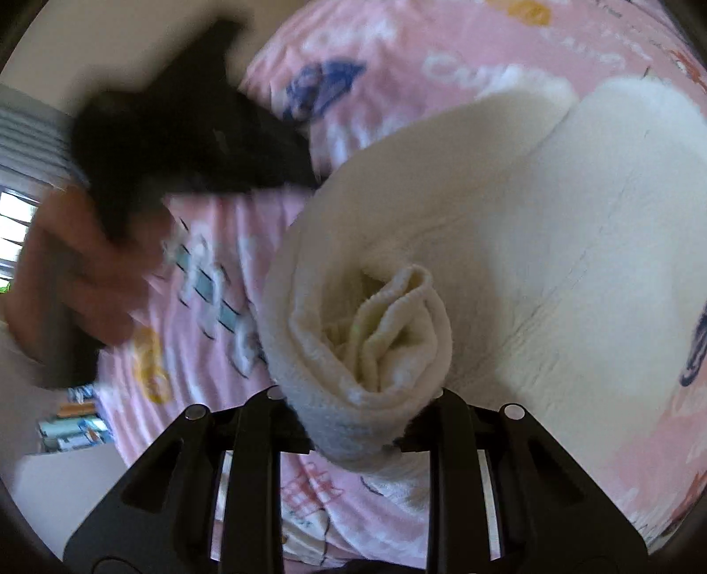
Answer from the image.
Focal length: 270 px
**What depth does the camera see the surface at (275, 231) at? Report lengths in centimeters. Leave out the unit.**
25.1

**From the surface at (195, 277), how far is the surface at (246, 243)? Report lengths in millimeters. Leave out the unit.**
87

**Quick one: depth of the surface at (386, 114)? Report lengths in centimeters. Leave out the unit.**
23.8

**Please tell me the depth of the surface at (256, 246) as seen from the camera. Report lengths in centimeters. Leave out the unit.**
25.5

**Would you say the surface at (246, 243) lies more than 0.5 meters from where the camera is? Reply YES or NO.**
NO

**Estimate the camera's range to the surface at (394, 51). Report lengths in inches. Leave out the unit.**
10.0

